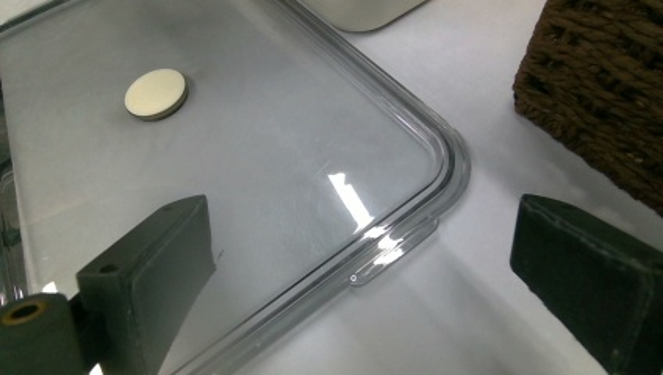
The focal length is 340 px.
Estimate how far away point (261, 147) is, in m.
0.17
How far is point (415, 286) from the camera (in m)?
0.12
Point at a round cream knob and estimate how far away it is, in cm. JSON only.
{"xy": [158, 94], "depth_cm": 18.7}
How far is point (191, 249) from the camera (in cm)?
7.6
